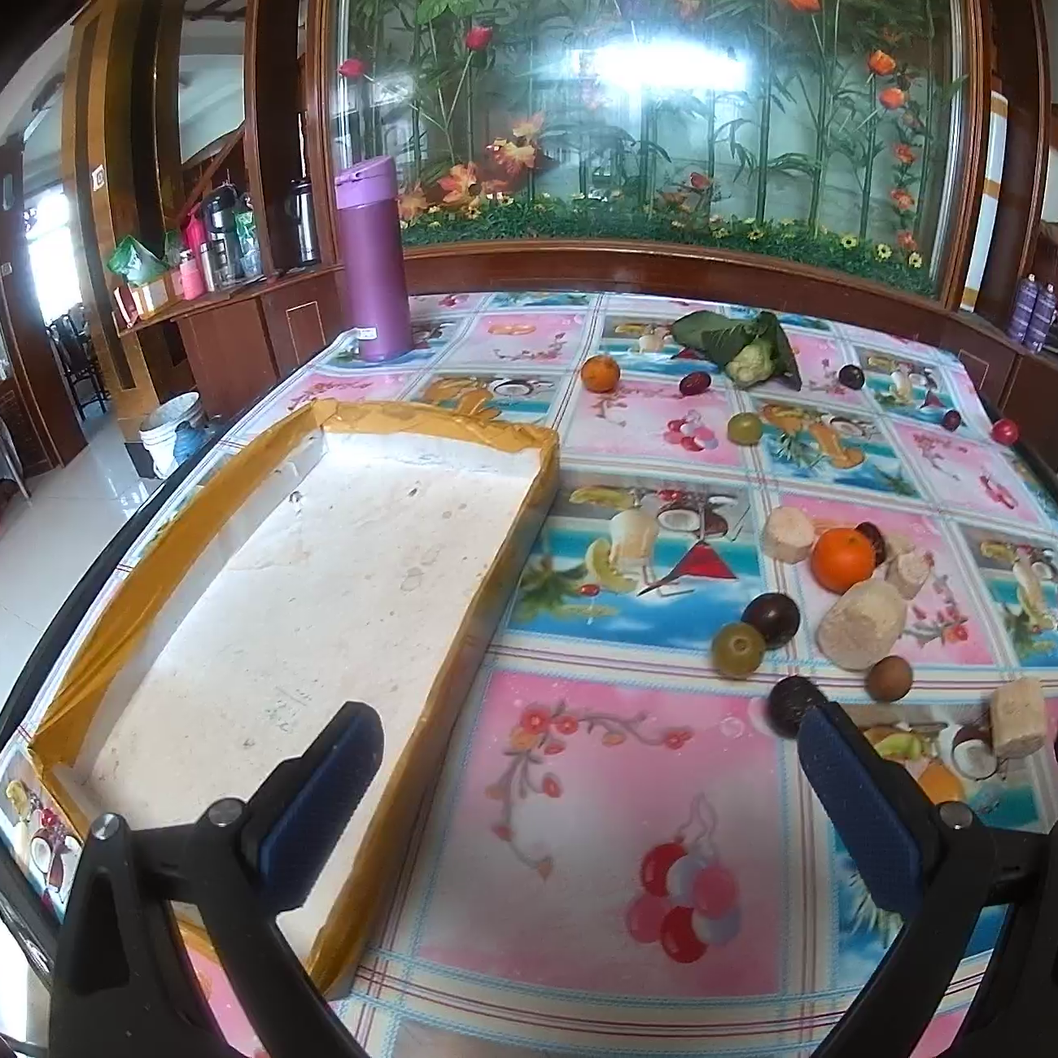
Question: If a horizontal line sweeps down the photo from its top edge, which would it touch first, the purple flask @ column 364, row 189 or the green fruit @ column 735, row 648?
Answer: The purple flask.

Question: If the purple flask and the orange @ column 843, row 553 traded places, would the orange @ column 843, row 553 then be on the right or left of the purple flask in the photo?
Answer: Left.

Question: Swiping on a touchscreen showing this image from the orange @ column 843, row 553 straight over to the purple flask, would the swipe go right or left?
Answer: Left.

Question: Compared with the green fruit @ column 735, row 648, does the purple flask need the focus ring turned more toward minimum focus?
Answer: No.

